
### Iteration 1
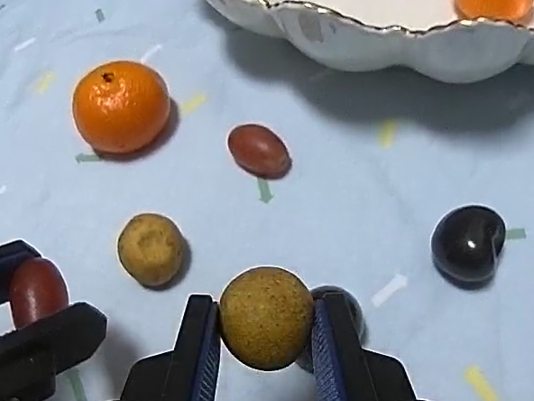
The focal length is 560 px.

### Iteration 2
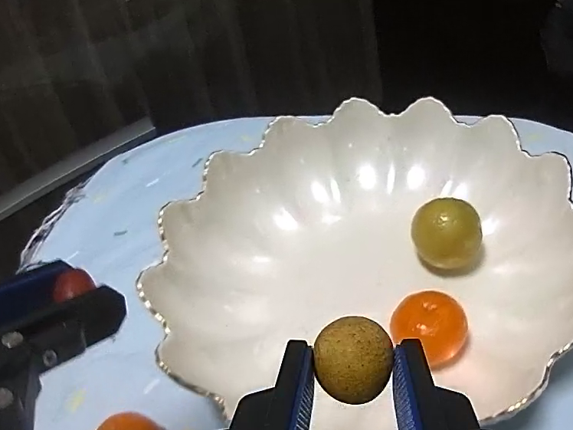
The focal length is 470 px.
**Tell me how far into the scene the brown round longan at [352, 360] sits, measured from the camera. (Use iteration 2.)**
Roughly 0.111 m.

